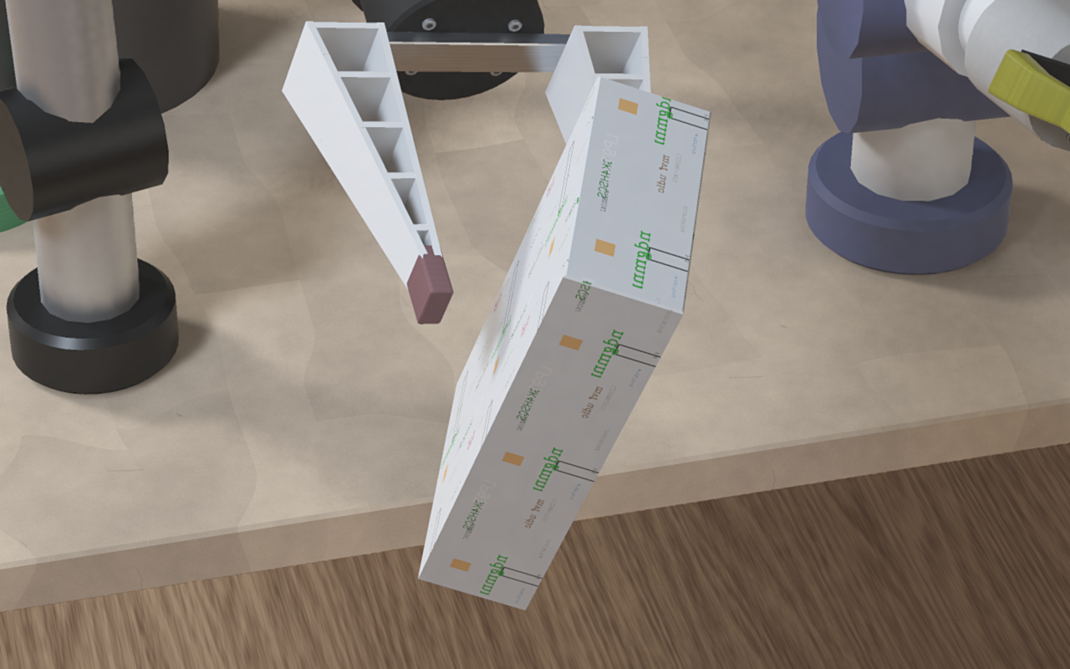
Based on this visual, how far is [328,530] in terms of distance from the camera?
4.938 feet

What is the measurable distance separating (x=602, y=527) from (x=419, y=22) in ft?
4.500

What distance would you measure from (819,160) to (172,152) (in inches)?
14.56

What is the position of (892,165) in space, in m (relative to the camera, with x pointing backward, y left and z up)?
(-1.657, -0.192, 0.091)

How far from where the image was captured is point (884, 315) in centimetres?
163.9

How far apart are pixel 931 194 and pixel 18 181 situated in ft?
1.607

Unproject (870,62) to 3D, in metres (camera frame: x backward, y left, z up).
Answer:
(-1.599, -0.174, 0.141)

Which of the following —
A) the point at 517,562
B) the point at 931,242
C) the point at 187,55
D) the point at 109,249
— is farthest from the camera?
the point at 187,55

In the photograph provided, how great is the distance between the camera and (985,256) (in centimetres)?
167.7

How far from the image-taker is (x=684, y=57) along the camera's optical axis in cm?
185.7

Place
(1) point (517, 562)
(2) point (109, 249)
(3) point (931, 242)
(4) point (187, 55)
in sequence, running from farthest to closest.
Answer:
(4) point (187, 55)
(3) point (931, 242)
(2) point (109, 249)
(1) point (517, 562)

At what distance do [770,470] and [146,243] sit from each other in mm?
376

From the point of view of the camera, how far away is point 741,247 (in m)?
1.691

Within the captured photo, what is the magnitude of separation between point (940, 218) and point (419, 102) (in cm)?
33.5

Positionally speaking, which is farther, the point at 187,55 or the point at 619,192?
the point at 187,55

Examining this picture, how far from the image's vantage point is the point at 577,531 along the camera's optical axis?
246.8 centimetres

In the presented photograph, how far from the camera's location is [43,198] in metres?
1.505

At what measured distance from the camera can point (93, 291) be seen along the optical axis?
1.558 metres

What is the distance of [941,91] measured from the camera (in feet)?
5.299

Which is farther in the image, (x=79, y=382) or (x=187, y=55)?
(x=187, y=55)

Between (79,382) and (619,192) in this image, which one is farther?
(79,382)

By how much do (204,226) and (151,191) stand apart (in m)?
0.048

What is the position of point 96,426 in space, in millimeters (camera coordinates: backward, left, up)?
(-1556, 221, -46)
